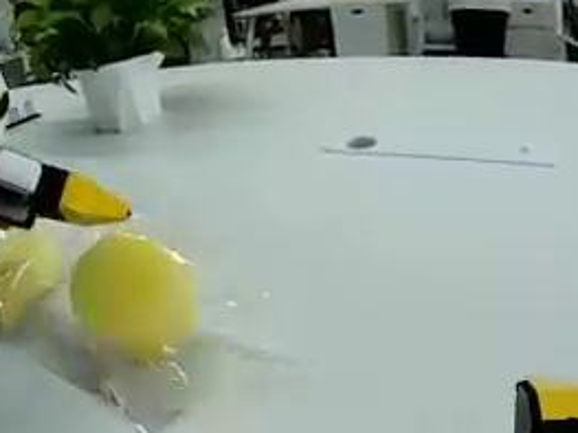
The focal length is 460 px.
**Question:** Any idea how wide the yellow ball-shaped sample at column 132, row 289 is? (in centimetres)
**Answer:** 8.6 centimetres

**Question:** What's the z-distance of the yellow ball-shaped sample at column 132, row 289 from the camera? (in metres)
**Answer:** It's roughly 0.275 metres from the lens.

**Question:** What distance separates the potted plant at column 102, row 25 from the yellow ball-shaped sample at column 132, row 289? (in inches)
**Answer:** It's about 19.9 inches.

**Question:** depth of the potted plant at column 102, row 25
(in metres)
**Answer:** Looks like 0.649 metres.

